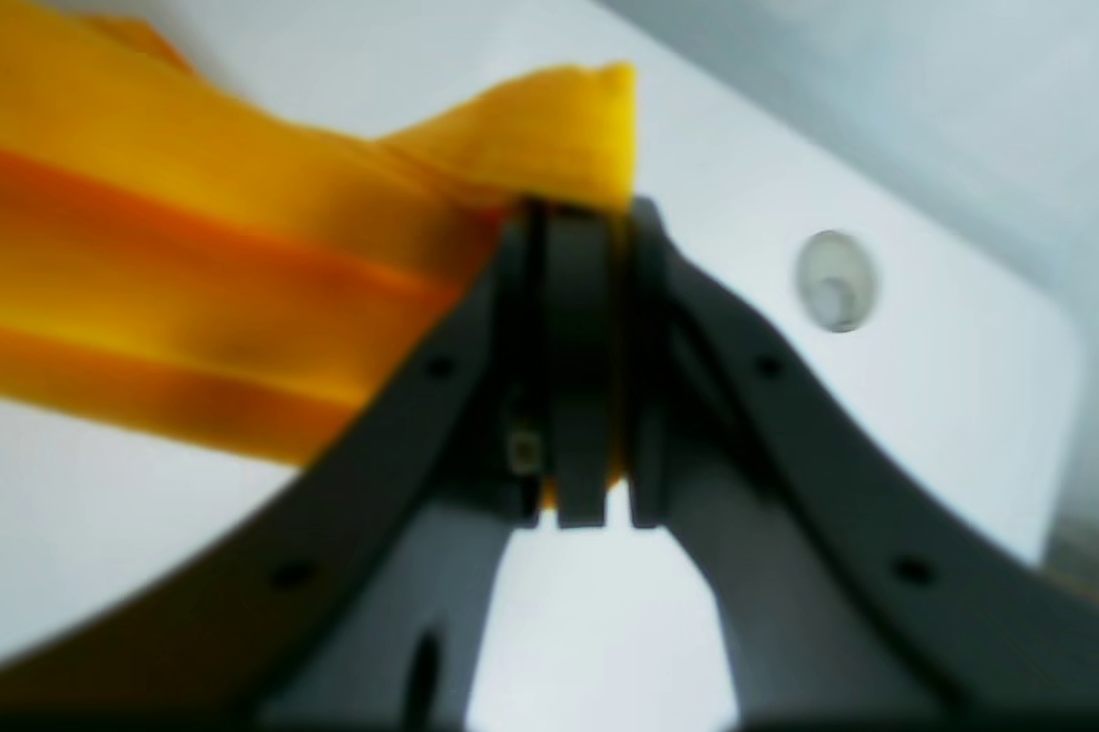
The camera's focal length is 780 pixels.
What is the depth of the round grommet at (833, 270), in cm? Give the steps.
True size ≈ 7.2 cm
Endpoints: (820, 232), (853, 330)
Apparent size = √((853 − 820)² + (330 − 232)²) = 103 px
Distance = focal length × true size / apparent size = 780 × 7.2 / 103 = 54.5 cm
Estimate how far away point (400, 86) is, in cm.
45.1
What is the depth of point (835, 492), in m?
0.066
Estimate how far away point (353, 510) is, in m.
0.065
